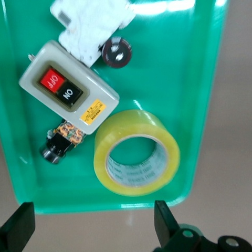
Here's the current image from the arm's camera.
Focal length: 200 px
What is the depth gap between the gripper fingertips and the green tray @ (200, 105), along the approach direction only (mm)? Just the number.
101
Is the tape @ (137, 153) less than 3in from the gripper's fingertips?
No
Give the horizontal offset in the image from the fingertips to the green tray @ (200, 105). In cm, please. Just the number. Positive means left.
-12.8
